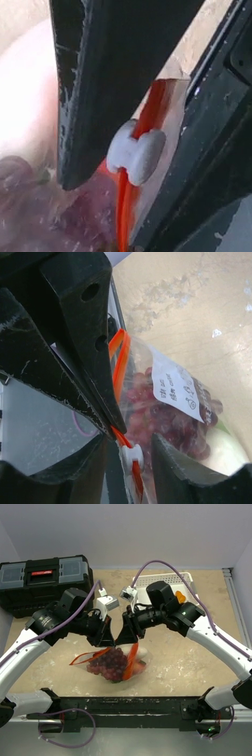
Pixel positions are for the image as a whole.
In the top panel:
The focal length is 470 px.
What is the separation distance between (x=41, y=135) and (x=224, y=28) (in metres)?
0.32

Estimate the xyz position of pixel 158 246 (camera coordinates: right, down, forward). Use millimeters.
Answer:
(9, 32, 121)

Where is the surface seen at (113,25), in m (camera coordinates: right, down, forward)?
(-0.002, -0.021, 0.099)

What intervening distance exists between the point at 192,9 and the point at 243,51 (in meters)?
0.40

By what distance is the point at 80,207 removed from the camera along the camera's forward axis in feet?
0.73

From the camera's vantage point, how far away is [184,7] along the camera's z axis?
0.12m

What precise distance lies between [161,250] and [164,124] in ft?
0.12

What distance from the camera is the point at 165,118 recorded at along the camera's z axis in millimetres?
132

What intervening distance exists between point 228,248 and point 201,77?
0.18 m

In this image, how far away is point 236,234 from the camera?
491 mm

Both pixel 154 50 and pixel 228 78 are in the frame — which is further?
pixel 228 78

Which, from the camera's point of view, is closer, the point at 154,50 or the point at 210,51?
the point at 154,50

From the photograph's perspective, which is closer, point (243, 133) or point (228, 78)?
point (243, 133)

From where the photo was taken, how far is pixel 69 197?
0.22 m

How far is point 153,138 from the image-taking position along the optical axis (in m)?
0.12

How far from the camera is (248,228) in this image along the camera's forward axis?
49.9 centimetres

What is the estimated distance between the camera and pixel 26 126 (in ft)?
0.81

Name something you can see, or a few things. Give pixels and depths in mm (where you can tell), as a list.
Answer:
- white slider (136, 153): 123 mm
- orange zipper (124, 210)
